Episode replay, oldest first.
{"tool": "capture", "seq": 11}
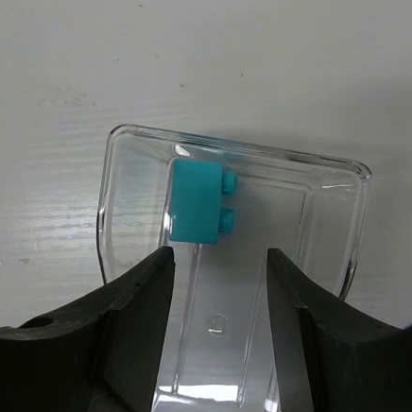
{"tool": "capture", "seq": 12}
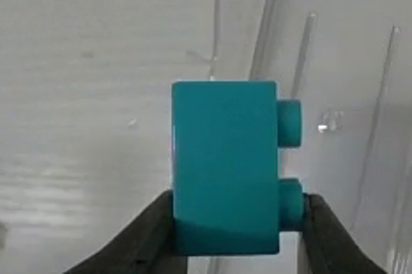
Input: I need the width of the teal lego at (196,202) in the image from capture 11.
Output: 2.1 cm
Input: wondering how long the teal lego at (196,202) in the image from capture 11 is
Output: 3.3 cm
